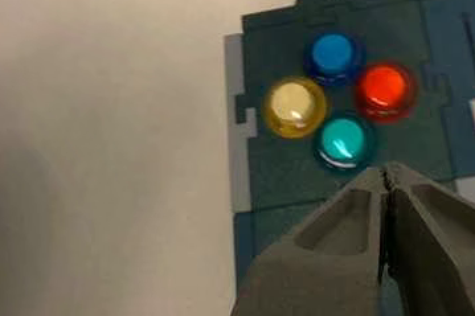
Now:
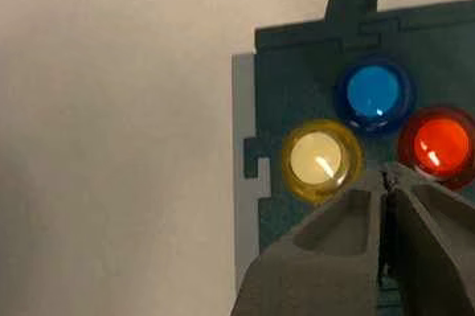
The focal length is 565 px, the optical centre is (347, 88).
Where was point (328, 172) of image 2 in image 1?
[300, 112]
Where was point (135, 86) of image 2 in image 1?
[137, 85]
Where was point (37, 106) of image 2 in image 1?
[52, 106]
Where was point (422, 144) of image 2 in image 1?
[371, 89]
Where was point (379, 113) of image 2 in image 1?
[338, 69]
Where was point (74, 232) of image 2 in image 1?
[85, 207]
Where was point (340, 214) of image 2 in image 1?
on the gripper
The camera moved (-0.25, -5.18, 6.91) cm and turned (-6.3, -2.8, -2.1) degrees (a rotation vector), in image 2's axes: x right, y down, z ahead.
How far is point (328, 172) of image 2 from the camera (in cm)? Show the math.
Match in image 1: (300, 112)
Lens distortion: small
Without the rotation = (300, 112) rotated by (6.3, 2.8, 2.1) degrees = (328, 49)
Shift in y = 49 - 172 = -123 px
Pixels from centre = 49 - 88 = -39 px
Depth = (focal length × move down - pixels from centre × move ahead) / shift = (565 × (-5.18) - (-39) × 6.91) / (-123) = (-2926.7 - (-269.49)) / (-123) = -2657.21 / (-123) = 21.6 cm
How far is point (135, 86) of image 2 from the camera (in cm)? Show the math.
Match in image 1: (137, 85)
Lens distortion: small
Without the rotation = (137, 85) rotated by (6.3, 2.8, 2.1) degrees = (168, 16)
Shift in y = 16 - 86 = -70 px
Pixels from centre = 16 - 88 = -72 px
Depth = (focal length × move down - pixels from centre × move ahead) / shift = (565 × (-5.18) - (-72) × 6.91) / (-70) = (-2926.7 - (-497.52)) / (-70) = -2429.18 / (-70) = 34.7 cm
